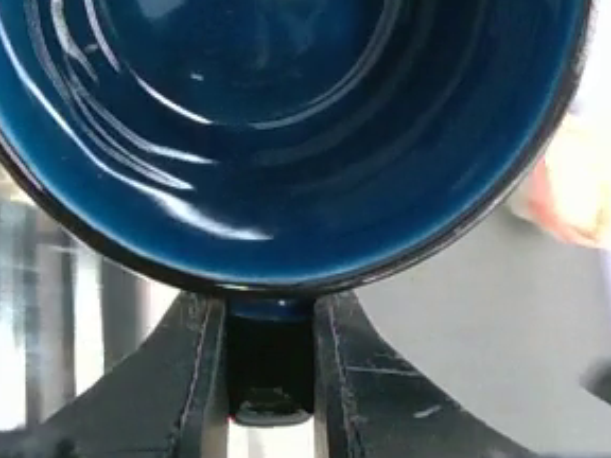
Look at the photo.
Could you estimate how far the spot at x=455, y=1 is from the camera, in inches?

5.1

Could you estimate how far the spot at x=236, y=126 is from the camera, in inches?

5.7

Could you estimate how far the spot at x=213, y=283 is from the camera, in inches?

4.7

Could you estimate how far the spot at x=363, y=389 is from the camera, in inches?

3.6

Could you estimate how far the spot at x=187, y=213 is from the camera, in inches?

5.2

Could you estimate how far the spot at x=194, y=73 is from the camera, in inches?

5.6

